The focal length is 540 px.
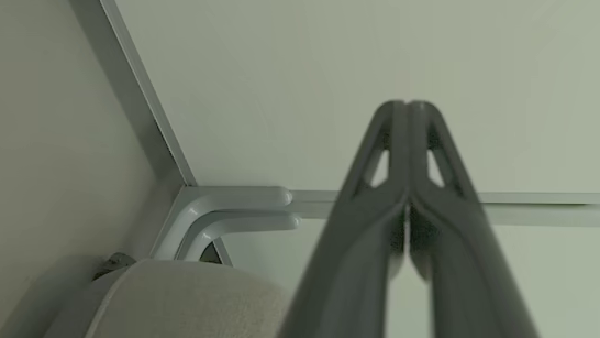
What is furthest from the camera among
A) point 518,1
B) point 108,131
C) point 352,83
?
point 108,131

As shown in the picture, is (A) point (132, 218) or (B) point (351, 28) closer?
(B) point (351, 28)

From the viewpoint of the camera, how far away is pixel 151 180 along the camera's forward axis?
0.983 m

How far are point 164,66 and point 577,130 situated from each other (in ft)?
1.955

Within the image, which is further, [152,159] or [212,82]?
[152,159]

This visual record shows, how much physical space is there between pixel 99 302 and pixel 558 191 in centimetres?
68.5

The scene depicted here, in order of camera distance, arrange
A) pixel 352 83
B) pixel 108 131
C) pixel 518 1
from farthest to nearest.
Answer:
pixel 108 131
pixel 352 83
pixel 518 1

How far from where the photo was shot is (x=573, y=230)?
0.841 m

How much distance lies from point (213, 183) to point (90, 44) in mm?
282

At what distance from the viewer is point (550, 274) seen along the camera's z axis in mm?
923

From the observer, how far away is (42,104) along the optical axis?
754 mm

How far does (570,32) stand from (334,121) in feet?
1.151

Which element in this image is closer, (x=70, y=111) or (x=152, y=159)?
(x=70, y=111)

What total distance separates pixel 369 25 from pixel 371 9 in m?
0.023

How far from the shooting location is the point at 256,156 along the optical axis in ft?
2.840

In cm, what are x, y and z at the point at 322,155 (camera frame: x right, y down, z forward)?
(3.7, -2.1, 84.0)

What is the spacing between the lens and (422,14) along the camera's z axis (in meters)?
0.650

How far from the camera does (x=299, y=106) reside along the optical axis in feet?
2.572

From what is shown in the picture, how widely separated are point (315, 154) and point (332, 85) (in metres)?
0.133

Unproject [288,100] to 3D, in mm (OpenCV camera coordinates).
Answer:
(-14, -99, 779)

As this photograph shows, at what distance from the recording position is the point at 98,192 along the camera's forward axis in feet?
2.831

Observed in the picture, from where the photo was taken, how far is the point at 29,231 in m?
0.731

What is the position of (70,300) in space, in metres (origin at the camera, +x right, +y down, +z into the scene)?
(-0.306, 0.176, 0.789)
